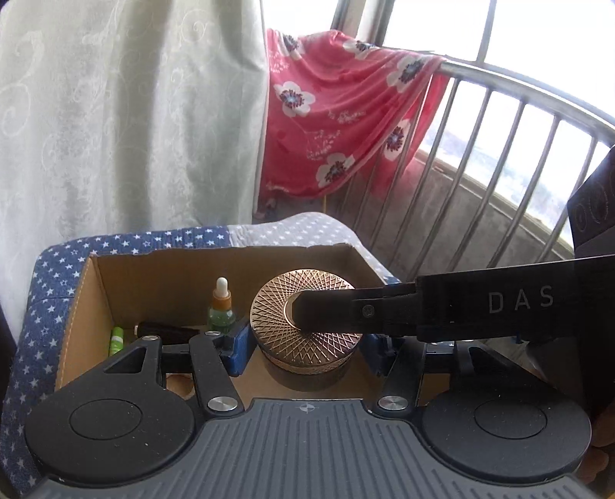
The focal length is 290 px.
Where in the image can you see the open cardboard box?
(88, 292)

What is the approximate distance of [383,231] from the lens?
1281 millimetres

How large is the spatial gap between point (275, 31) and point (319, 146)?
2.393 feet

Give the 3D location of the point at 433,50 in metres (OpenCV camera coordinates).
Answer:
(0.584, -0.938, 1.010)

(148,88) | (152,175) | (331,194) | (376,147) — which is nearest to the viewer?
(148,88)

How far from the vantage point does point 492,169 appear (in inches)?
31.09

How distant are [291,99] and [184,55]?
0.619 metres

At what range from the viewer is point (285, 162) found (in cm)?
128.1

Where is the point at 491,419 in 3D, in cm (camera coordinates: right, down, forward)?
(4.3, 3.9, 4.8)

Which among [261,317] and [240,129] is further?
[240,129]

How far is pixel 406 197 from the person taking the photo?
3.803 ft

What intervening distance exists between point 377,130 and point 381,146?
0.105 meters

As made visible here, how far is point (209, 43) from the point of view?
27.18 inches

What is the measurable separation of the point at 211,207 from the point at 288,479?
3.445 ft

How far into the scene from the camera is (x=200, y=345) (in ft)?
0.287

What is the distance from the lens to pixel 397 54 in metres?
0.965

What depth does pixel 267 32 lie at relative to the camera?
1158mm

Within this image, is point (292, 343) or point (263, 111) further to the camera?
point (263, 111)

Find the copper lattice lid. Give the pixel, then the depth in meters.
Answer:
(271,320), 0.121 meters
